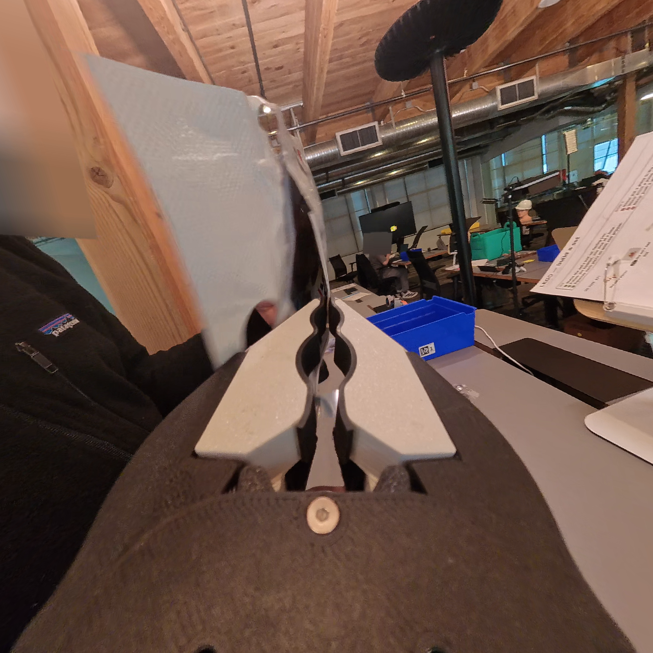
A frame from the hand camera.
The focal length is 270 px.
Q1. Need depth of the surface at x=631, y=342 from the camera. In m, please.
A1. about 1.96 m

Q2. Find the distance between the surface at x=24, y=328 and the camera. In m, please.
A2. about 0.23 m

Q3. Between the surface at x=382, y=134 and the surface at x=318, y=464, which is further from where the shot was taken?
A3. the surface at x=382, y=134

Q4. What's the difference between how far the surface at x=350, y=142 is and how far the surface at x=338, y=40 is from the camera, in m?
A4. about 1.19 m

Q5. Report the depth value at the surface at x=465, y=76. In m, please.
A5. about 4.08 m

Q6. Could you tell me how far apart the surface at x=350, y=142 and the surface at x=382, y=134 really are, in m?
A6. about 0.60 m

